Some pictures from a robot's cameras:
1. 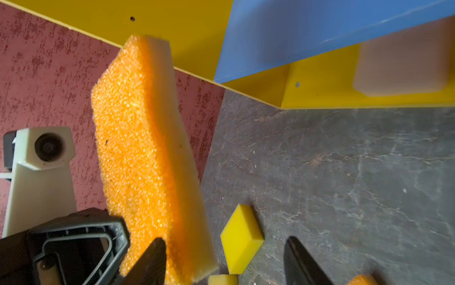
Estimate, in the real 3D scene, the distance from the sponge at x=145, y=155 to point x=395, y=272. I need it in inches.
9.5

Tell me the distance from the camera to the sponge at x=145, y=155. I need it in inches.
4.3

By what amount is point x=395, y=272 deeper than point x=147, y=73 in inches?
4.2

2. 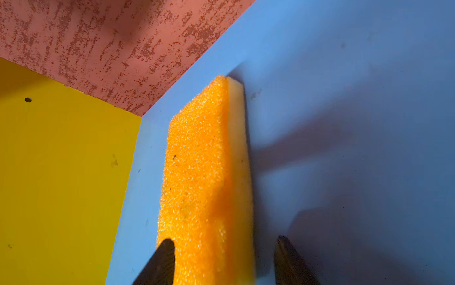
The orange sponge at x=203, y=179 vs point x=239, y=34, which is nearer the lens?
orange sponge at x=203, y=179

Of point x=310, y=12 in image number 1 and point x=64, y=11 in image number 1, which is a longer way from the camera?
point x=64, y=11 in image number 1

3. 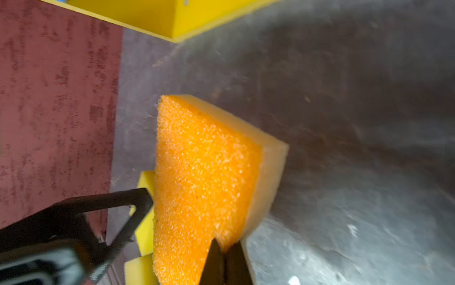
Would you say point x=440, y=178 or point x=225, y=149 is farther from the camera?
point x=440, y=178

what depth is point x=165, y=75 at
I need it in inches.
12.9

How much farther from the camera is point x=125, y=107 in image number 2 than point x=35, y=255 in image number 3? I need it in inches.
16.5

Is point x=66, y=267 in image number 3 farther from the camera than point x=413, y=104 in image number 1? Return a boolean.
False

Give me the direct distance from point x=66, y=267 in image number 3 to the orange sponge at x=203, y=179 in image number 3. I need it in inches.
2.4

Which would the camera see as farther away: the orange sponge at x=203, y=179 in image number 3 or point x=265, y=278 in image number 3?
point x=265, y=278 in image number 3

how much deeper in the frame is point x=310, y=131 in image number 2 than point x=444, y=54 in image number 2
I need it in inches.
1.2

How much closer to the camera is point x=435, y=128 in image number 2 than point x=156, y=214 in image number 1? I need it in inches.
1.4

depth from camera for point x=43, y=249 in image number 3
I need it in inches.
3.4

